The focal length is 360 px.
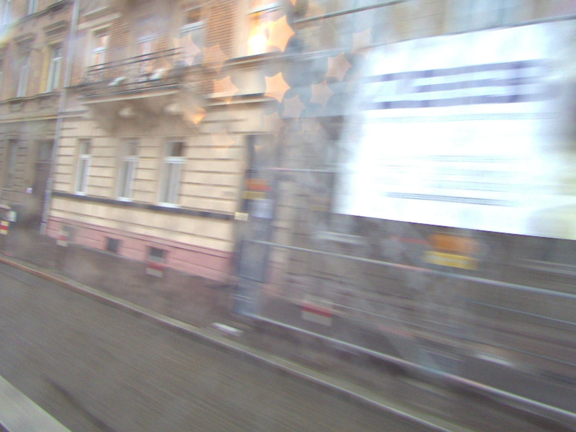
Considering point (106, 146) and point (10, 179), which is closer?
point (106, 146)

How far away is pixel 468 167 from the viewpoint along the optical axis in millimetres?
3609

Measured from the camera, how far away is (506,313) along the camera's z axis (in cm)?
526

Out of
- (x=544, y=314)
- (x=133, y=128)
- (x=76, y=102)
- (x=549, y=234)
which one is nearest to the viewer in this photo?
(x=549, y=234)

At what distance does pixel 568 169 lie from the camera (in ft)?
10.5

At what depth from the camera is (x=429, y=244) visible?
6.26m

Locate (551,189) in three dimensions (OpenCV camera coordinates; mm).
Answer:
(2468, -242, 3266)

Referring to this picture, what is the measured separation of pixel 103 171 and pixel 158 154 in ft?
8.63

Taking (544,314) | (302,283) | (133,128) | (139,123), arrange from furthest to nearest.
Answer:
(133,128), (139,123), (302,283), (544,314)

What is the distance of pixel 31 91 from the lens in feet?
48.1

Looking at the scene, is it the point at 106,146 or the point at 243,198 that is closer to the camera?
the point at 243,198

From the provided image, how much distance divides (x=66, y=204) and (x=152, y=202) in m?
4.50

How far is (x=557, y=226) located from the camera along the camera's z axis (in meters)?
3.17

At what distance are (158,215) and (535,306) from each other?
865 cm

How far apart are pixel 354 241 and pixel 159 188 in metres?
5.92

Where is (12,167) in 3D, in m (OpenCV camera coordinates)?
(-11.53, -1.93, 15.23)

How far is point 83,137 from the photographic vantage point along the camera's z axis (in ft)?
40.1

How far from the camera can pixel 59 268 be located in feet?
24.0

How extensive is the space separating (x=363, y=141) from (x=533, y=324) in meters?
3.75

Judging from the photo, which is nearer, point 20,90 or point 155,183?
point 155,183

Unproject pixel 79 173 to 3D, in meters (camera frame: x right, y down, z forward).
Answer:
(-7.21, -1.40, 12.54)

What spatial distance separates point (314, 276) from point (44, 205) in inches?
477

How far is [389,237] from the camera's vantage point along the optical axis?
633 centimetres
